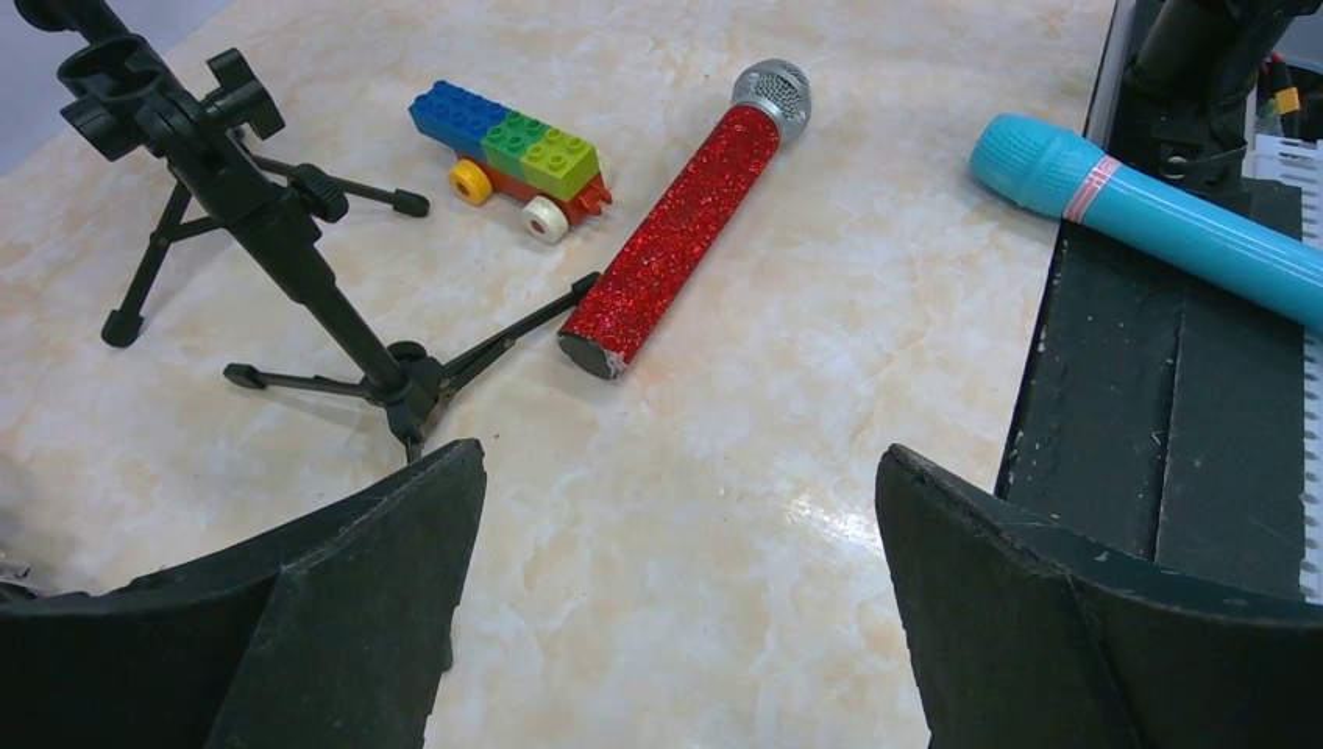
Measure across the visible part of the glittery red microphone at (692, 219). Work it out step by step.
Real size ≈ 3.7 cm
Edge pixels: (661, 197), (716, 236)
Size in pixels = √((716 − 661)² + (236 − 197)²) = 67 px
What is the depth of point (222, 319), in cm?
40.5
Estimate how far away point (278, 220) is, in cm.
22.3
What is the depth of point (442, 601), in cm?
12.4
